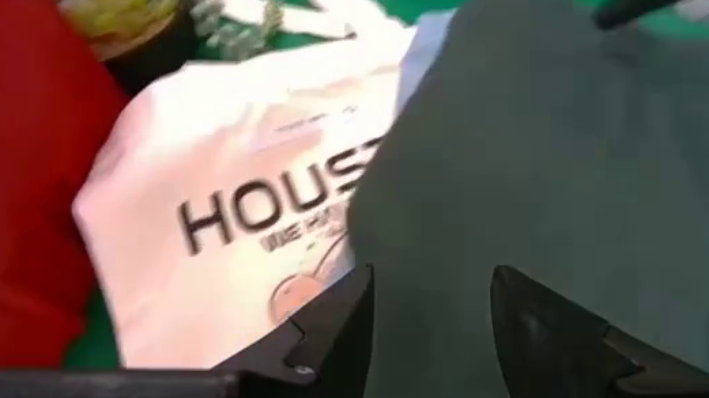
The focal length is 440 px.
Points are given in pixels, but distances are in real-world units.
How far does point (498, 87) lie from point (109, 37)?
224 millimetres

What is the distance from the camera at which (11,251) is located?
19.1 cm

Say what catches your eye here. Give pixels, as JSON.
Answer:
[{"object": "tote bag", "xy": [236, 222]}]

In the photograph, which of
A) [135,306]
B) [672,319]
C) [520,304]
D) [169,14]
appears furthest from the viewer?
[169,14]

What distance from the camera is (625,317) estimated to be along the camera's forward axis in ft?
0.53

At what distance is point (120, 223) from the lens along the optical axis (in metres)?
0.22

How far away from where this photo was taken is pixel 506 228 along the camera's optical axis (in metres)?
0.18

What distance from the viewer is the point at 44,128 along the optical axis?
0.677ft

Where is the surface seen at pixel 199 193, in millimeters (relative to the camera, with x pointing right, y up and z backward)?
(-81, 3, -236)

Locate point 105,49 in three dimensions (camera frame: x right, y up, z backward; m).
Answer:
(-0.144, 0.087, -0.266)

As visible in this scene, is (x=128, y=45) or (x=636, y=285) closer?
(x=636, y=285)

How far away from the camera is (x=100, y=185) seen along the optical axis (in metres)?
0.23

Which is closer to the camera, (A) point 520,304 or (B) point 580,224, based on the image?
(A) point 520,304

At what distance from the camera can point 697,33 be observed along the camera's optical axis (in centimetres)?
30.1

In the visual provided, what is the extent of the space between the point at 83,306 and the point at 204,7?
21.1 cm

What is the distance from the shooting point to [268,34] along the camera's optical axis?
0.35 meters

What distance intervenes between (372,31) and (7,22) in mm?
222

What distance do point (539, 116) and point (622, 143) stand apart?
0.128 feet
